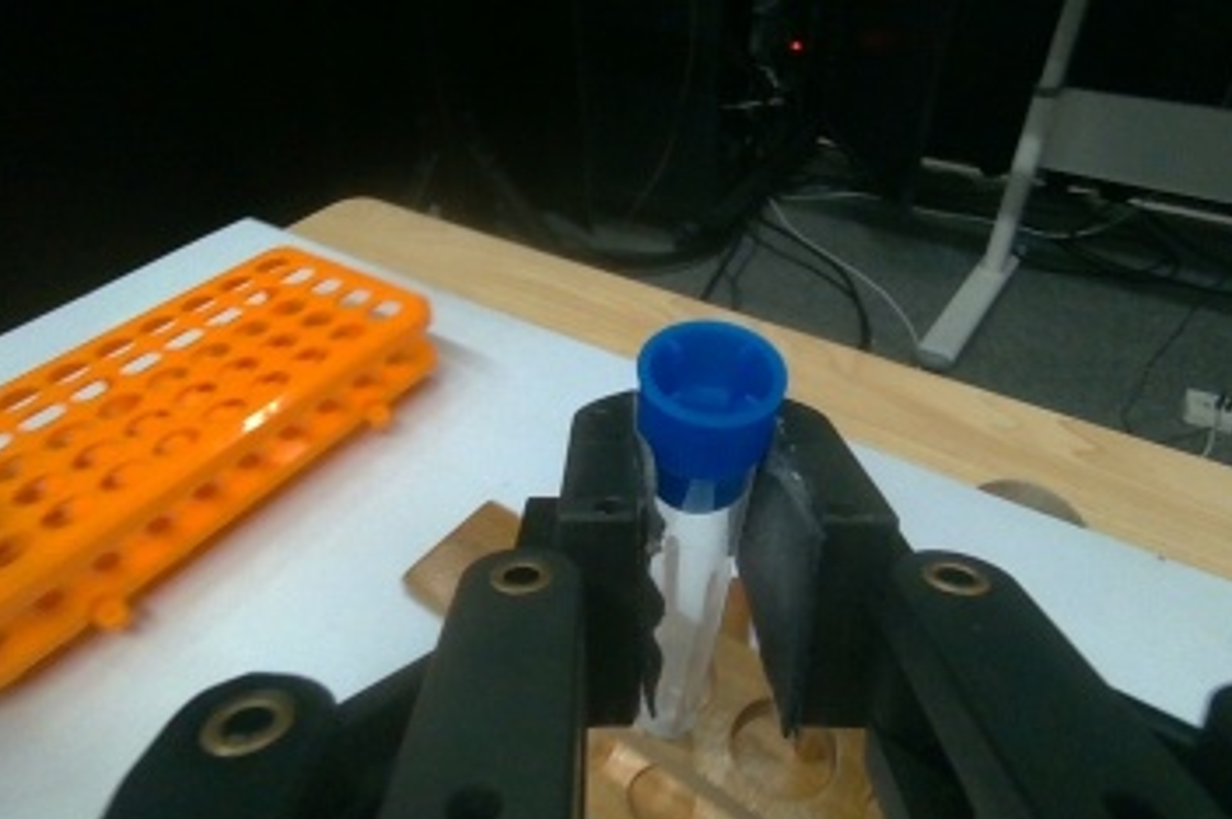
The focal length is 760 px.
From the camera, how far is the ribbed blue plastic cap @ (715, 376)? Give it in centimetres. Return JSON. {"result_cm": 7.9}
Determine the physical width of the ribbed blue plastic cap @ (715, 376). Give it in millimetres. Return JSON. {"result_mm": 13}
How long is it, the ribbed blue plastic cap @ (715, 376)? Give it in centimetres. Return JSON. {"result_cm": 1.9}
